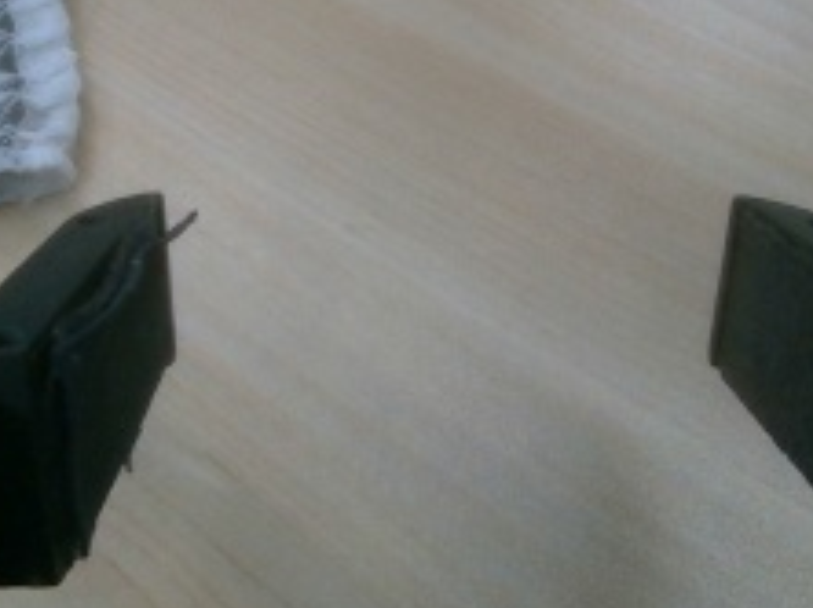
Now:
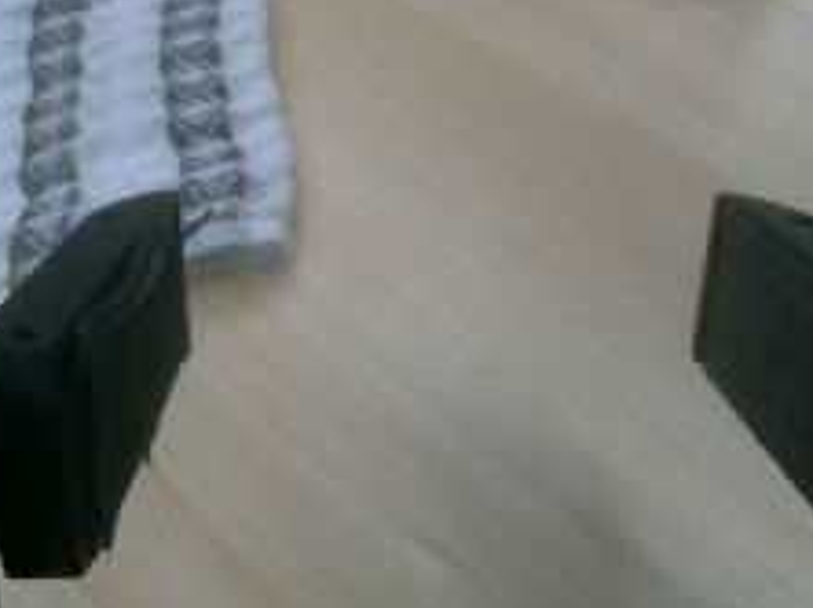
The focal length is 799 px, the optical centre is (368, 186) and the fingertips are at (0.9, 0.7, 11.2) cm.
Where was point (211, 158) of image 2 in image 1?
out of view
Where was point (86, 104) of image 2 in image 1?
out of view
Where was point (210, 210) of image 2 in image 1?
out of view
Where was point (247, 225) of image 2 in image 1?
[21, 152]
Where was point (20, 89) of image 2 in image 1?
out of view
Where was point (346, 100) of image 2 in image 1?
[141, 29]
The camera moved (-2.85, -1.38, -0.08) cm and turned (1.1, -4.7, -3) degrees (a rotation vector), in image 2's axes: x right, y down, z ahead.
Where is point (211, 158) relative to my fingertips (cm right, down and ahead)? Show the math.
In image 1: out of view, so can't triangulate
Estimated depth ≈ 16.5 cm
Right of the camera = (x - centre x) × depth / focal length = (211 - 368) × 16.5 / 799 = -3.2 cm
Down from the camera = (y - centre y) × depth / focal length = (158 - 186) × 16.5 / 799 = -0.6 cm
Offset = (right, down, depth) - fingertips = (-3.2, -0.6, 16.5) - (0.9, 0.7, 11.2) = (-4.1, -1.3, 5.3) cm
Between the fingers? no
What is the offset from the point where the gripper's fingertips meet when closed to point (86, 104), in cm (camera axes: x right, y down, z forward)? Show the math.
In image 1: out of view, so can't triangulate
Estimated depth ≈ 17.7 cm
Right of the camera = (x - centre x) × depth / focal length = (86 - 368) × 17.7 / 799 = -6.2 cm
Down from the camera = (y - centre y) × depth / focal length = (104 - 186) × 17.7 / 799 = -1.8 cm
Offset = (right, down, depth) - fingertips = (-6.2, -1.8, 17.7) - (0.9, 0.7, 11.2) = (-7.1, -2.5, 6.5) cm
Between the fingers? no
